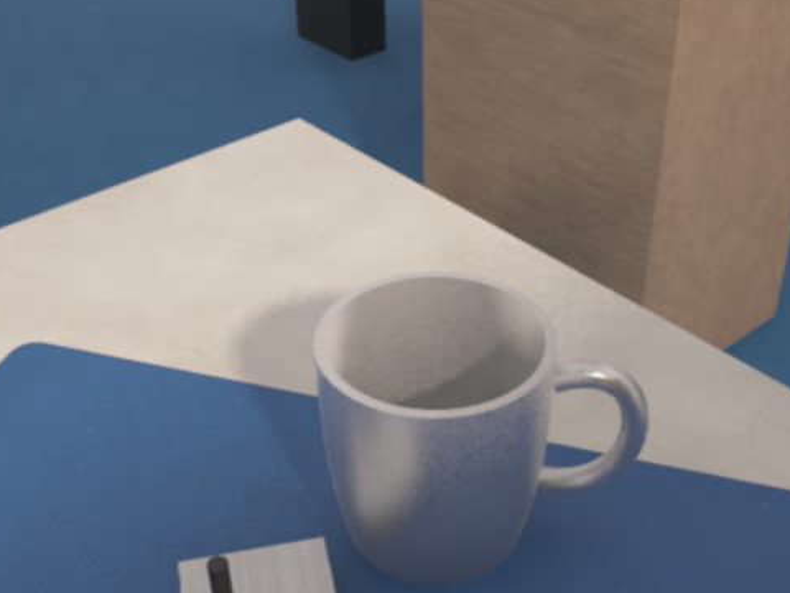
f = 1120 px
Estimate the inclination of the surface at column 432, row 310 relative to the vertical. 1 degree
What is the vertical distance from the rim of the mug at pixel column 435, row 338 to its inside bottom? 3 in
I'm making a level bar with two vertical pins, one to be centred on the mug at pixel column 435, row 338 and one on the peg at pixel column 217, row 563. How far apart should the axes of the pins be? 4 in
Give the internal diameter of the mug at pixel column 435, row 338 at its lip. 3 in
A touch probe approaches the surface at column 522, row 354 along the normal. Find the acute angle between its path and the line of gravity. 89 degrees
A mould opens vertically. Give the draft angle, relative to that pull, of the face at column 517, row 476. 3 degrees
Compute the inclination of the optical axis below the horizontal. 35 degrees
